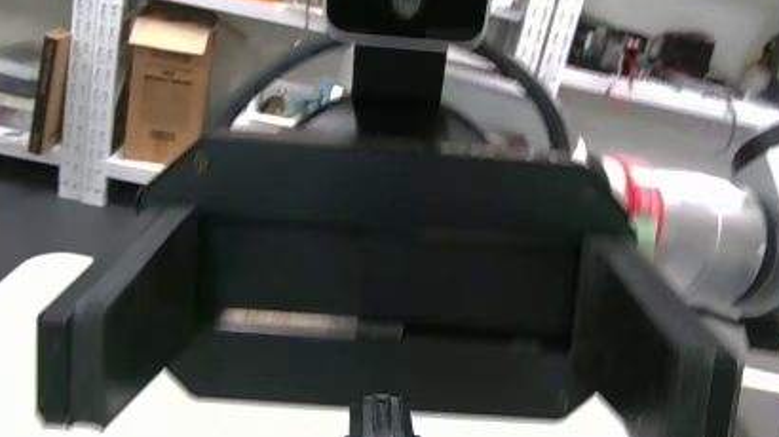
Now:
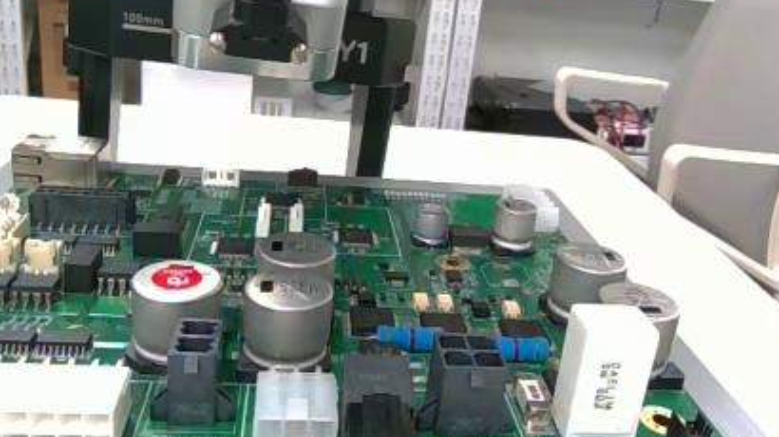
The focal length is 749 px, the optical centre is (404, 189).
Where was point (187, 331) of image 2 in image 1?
out of view
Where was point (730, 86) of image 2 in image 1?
hidden
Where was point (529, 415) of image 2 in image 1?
out of view
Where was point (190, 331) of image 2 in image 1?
out of view
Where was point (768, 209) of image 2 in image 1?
[778, 425]
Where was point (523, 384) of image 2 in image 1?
out of view
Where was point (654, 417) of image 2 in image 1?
out of view
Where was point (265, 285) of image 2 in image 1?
out of view
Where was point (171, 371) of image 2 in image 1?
out of view
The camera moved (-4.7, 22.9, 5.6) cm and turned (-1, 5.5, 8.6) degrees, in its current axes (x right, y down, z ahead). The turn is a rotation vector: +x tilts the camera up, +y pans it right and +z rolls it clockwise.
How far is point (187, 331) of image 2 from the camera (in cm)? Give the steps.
Same point in image 1: out of view, so can't triangulate
Estimated depth ~ 15.3 cm
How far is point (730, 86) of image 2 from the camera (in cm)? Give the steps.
Same point in image 1: hidden, so can't triangulate
Estimated depth ~ 124.5 cm
